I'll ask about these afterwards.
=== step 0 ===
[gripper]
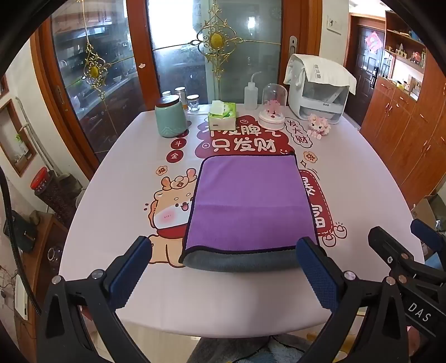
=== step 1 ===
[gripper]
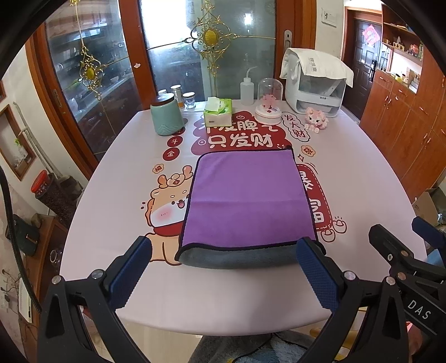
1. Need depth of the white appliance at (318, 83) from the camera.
0.535 m.
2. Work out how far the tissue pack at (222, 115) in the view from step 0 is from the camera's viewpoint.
0.565 m.
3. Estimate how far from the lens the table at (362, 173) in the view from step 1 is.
0.429 m.
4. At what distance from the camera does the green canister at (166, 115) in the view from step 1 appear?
0.526 m.
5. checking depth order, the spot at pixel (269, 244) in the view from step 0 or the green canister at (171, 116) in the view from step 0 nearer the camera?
The spot at pixel (269, 244) in the view from step 0.
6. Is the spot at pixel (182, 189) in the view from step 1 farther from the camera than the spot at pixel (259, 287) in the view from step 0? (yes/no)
Yes.
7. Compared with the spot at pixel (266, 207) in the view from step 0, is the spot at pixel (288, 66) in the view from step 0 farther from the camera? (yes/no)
Yes.
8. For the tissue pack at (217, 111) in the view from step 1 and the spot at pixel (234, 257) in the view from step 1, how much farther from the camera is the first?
0.259 m.
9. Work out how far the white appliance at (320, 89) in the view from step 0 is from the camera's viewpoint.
0.549 m.
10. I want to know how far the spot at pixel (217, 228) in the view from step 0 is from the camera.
0.360 m.
